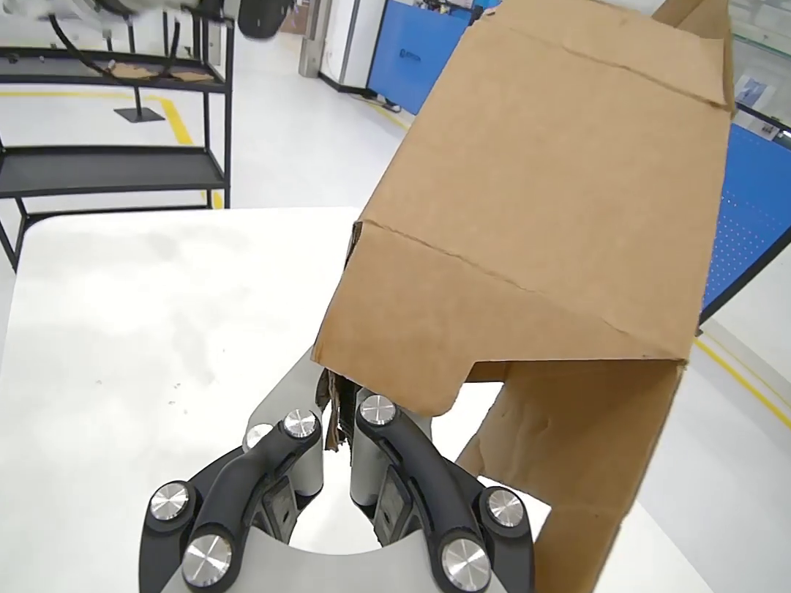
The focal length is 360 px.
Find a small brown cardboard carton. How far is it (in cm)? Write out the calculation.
Position in the image: (533, 241)
Endpoints: (373, 193), (699, 312)
Apparent size = √((699 − 373)² + (312 − 193)²) = 347 px
Real size ≈ 9.4 cm
Distance = focal length × real size ÷ apparent size = 360 × 9.4 ÷ 347 = 9.8 cm
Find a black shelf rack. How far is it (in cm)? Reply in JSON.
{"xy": [18, 173], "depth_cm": 103.1}
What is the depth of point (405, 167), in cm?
10.6
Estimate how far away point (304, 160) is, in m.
2.445
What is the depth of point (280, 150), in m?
2.487
